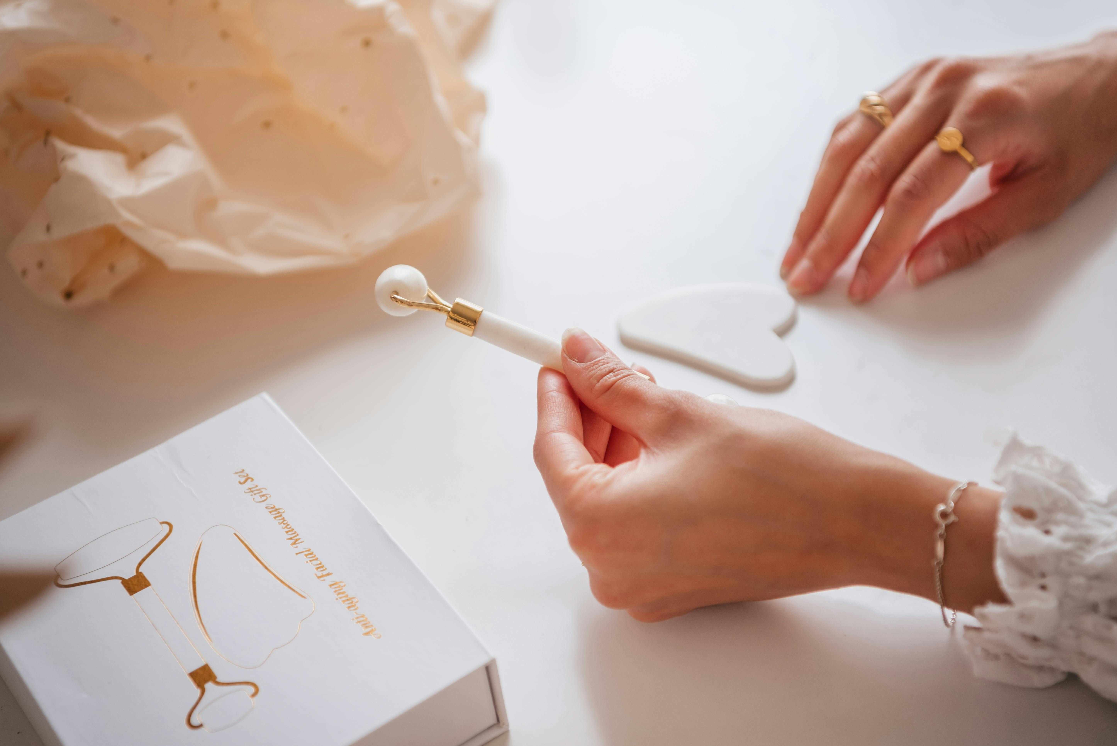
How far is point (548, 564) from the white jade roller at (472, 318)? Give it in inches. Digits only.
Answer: 3.7
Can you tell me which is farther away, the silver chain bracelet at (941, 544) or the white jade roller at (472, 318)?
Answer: white jade roller
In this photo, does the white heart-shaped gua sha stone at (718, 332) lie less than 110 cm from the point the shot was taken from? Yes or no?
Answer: yes
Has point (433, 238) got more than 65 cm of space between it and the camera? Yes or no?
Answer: no
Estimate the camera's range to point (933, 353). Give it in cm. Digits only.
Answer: 44.2
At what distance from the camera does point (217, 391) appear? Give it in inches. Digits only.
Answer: 18.0
